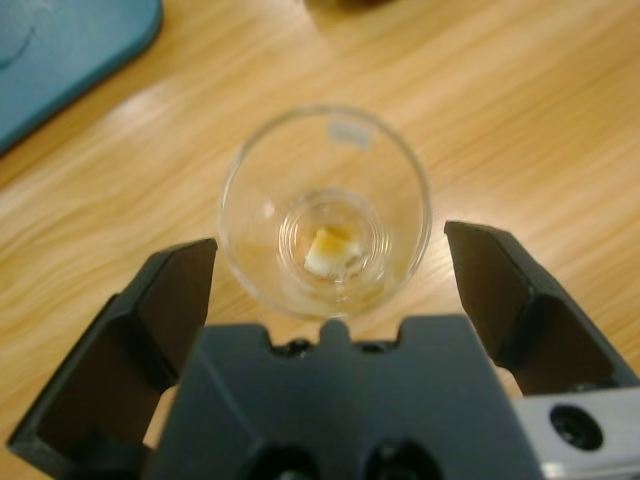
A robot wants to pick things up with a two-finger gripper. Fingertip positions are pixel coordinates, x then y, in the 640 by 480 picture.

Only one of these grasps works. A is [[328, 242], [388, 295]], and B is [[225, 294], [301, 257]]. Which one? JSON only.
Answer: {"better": "B", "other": "slips"}

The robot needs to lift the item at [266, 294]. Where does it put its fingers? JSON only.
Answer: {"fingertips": [[217, 273], [281, 218]]}

